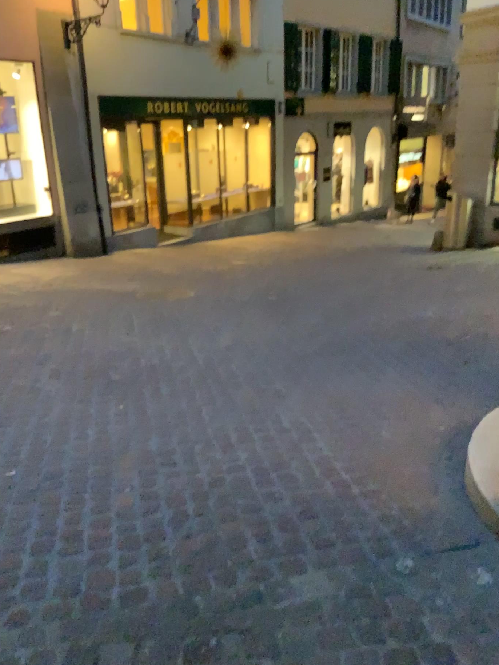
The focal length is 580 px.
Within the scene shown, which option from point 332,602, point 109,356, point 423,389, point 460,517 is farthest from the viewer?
point 109,356

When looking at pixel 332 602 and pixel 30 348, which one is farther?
pixel 30 348

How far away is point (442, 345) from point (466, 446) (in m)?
1.98

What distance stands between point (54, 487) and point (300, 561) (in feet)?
3.80

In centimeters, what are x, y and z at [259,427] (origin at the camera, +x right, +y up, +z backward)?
(5, -52, -321)

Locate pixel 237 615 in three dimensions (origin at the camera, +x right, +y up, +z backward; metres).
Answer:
(-0.04, -0.89, -1.86)

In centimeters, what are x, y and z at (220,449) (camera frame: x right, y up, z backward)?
(-14, -59, -295)

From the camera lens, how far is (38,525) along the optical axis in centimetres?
234

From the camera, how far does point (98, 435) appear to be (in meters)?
3.09

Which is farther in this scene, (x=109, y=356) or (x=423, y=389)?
(x=109, y=356)

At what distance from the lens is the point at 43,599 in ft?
6.38

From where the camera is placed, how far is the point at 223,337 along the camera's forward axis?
4798 mm

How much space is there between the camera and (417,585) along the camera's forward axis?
200 centimetres

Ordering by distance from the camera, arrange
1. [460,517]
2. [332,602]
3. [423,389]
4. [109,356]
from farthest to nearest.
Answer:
[109,356], [423,389], [460,517], [332,602]

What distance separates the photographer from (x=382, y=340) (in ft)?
15.5

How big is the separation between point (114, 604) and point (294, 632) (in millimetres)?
589

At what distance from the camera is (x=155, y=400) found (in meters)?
3.54

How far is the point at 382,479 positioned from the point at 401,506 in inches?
8.8

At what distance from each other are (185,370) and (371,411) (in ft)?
4.33

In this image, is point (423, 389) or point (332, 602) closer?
point (332, 602)

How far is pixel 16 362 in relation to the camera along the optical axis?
13.7 feet

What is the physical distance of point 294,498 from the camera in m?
2.53

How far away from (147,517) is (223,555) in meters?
0.40
